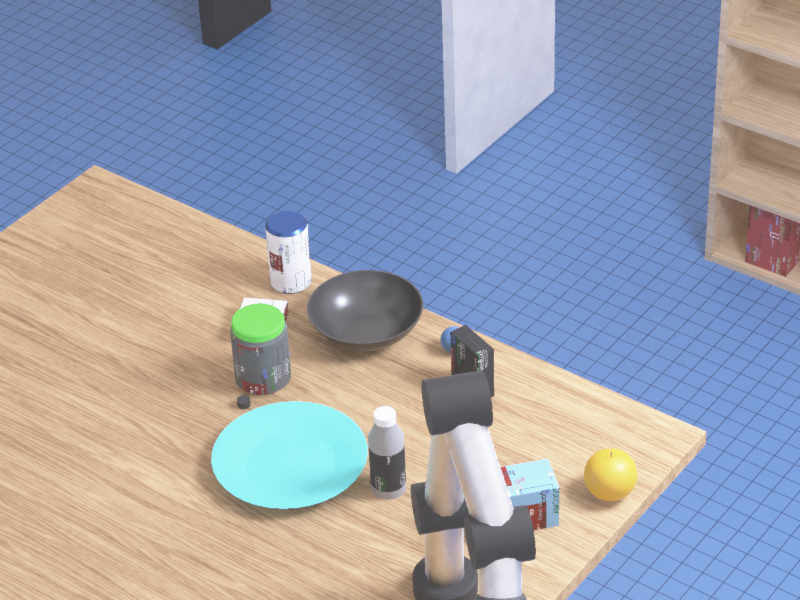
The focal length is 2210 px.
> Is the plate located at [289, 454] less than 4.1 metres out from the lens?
yes
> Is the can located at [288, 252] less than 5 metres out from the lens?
yes
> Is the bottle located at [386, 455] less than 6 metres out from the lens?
yes
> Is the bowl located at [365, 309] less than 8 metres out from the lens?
yes
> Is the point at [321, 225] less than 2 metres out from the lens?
no
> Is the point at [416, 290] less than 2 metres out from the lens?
no
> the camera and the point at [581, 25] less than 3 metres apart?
no
